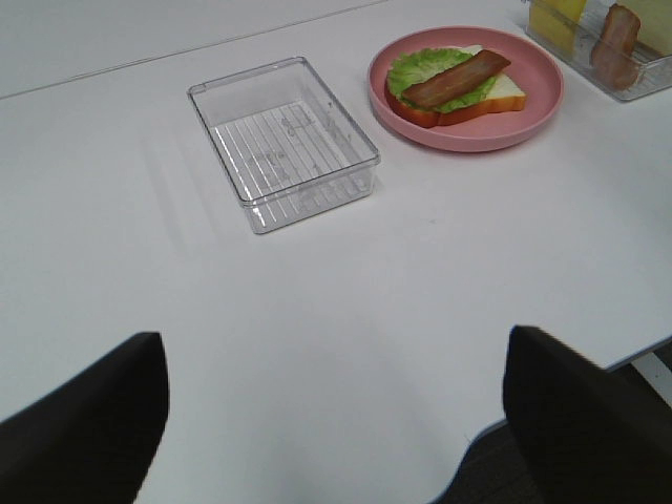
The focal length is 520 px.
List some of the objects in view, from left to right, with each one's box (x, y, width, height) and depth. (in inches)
- clear plastic basket: [188, 57, 192, 177]; 21.4 in
- pink plate: [369, 26, 195, 126]; 23.4 in
- green lettuce leaf: [387, 48, 109, 65]; 23.1 in
- bacon strip: [402, 49, 108, 59]; 22.0 in
- bread slice: [438, 74, 88, 52]; 21.8 in
- clear plastic basket: [523, 0, 149, 101]; 24.0 in
- bacon strip: [590, 4, 50, 86]; 22.3 in

